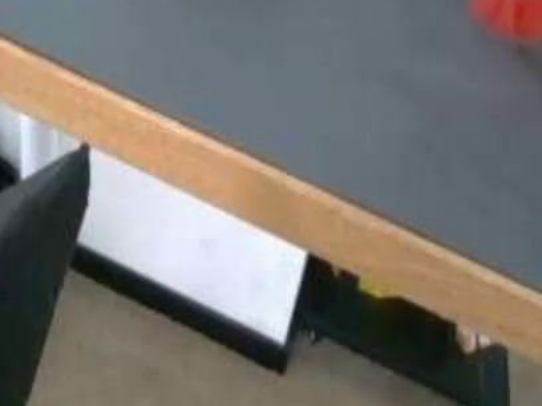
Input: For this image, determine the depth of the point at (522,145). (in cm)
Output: 33.9 centimetres
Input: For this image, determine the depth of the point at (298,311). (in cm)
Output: 126.1 centimetres
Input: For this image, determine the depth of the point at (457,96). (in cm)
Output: 35.8 centimetres
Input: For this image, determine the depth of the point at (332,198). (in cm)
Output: 27.3 centimetres
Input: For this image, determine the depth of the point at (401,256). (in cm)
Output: 27.0 centimetres
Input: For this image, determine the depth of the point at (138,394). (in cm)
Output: 115.6 centimetres
